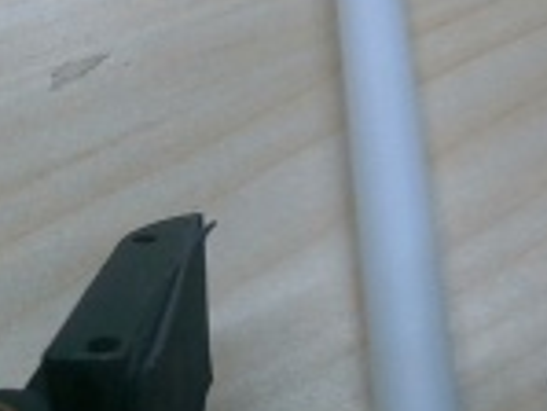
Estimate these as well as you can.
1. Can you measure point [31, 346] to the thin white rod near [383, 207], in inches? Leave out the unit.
2.3
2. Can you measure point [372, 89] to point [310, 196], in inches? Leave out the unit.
0.9
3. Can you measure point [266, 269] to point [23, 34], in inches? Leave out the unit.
2.6
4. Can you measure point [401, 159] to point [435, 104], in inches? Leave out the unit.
0.6
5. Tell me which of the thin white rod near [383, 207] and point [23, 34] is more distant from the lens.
point [23, 34]
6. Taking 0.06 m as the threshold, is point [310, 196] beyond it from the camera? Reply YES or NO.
YES
